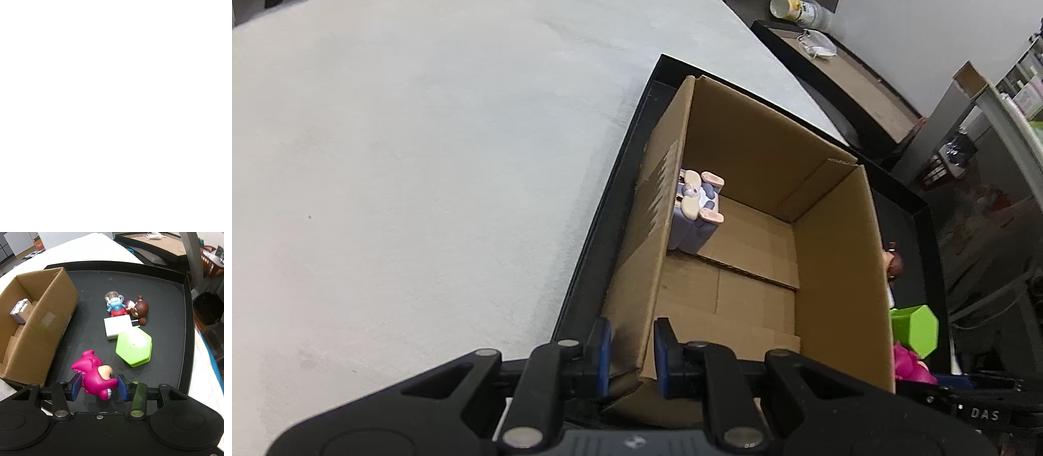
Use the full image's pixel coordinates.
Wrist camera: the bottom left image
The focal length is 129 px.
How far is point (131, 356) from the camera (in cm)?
16.7
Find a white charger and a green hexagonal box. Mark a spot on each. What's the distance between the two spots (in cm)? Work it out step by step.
White charger: pixel (117, 327), depth ~ 21.8 cm
Green hexagonal box: pixel (133, 345), depth ~ 16.9 cm
Gap in the image plane ~ 3.7 cm
Depth gap = 21.8 - 16.9 = 4.9 cm
Total distance = sqrt(gap in the image plane**2 + depth gap**2) = sqrt(3.7**2 + 4.9**2) = 6.1 cm
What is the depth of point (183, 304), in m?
0.234
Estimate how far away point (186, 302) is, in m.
0.227
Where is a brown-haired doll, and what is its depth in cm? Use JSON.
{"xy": [139, 310], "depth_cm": 21.7}
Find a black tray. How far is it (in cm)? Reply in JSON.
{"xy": [187, 322], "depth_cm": 21.2}
